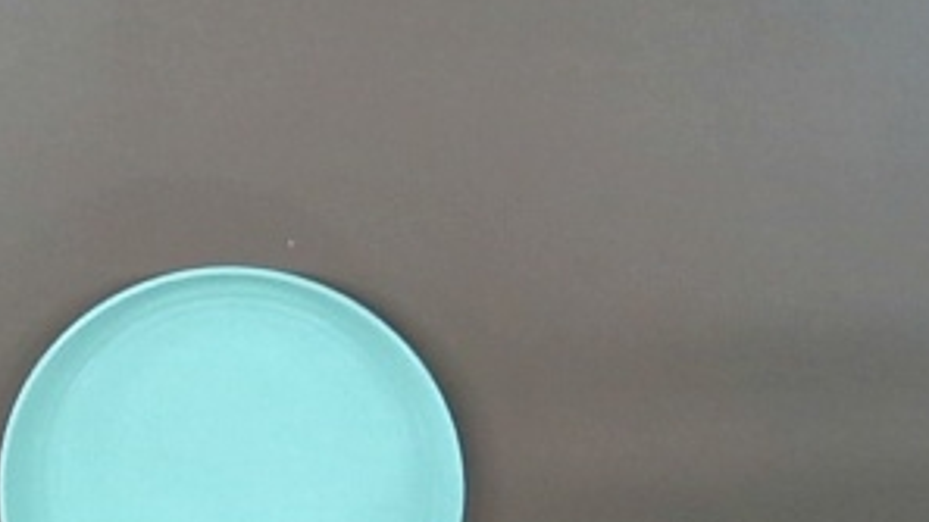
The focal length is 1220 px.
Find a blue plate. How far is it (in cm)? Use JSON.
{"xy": [233, 470], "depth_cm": 53.7}
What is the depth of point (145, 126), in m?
0.518
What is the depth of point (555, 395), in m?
0.538
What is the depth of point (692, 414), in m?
0.540
